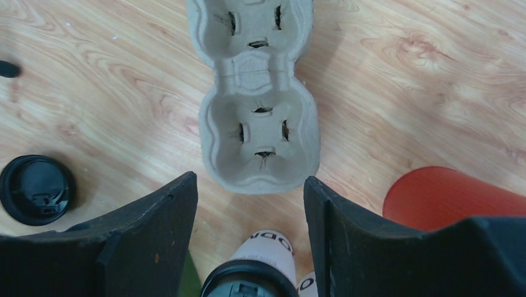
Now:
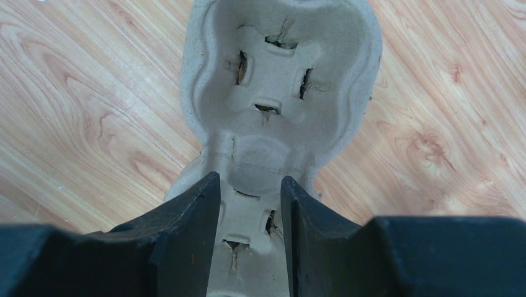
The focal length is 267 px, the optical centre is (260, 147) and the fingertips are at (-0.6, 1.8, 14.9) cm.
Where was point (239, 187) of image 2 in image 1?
[254, 107]
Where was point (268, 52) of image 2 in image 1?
[246, 5]
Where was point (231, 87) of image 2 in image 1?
[229, 38]
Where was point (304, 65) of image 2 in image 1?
[274, 5]
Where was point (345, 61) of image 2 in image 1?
out of view
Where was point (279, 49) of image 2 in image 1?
[253, 1]
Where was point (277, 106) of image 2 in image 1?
[264, 40]
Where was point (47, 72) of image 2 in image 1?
[124, 81]
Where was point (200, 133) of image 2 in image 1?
[208, 61]
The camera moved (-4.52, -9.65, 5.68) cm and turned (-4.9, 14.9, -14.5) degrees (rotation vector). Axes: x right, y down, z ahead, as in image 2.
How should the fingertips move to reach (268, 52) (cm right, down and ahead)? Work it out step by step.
Match in image 1: (246, 5)
Lens distortion: small
Without the rotation = (246, 5) rotated by (4.9, -14.9, 14.5) degrees = (215, -39)
Parallax in y = -39 - 52 = -91 px
Pixels from centre = -39 - 147 = -186 px
Depth = (focal length × move down - pixels from centre × move ahead) / parallax = (267 × (-9.65) - (-186) × 5.68) / (-91) = (-2576.55 - (-1056.48)) / (-91) = -1520.07 / (-91) = 16.7 cm
Right of the camera = (x - centre x) × depth / focal length = (268 - 260) × 16.7 / 267 = 0.5 cm
Down from the camera = (y - centre y) × depth / focal length = (52 - 147) × 16.7 / 267 = -5.9 cm
From the fingertips = (right, down, depth) - fingertips = (0.5, -5.9, 16.7) - (-0.6, 1.8, 14.9) = (1.1, -7.7, 1.8) cm
Would closing now pinch that exact spot? no
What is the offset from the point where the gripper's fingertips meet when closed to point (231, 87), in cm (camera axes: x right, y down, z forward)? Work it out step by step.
Match in image 1: (229, 38)
Lens distortion: small
Without the rotation = (229, 38) rotated by (4.9, -14.9, 14.5) degrees = (188, -10)
Parallax in y = -10 - 87 = -97 px
Pixels from centre = -10 - 147 = -157 px
Depth = (focal length × move down - pixels from centre × move ahead) / parallax = (267 × (-9.65) - (-157) × 5.68) / (-97) = (-2576.55 - (-891.76)) / (-97) = -1684.79 / (-97) = 17.4 cm
Right of the camera = (x - centre x) × depth / focal length = (231 - 260) × 17.4 / 267 = -1.9 cm
Down from the camera = (y - centre y) × depth / focal length = (87 - 147) × 17.4 / 267 = -3.9 cm
From the fingertips = (right, down, depth) - fingertips = (-1.9, -3.9, 17.4) - (-0.6, 1.8, 14.9) = (-1.3, -5.7, 2.5) cm
Would closing now pinch that exact spot? no
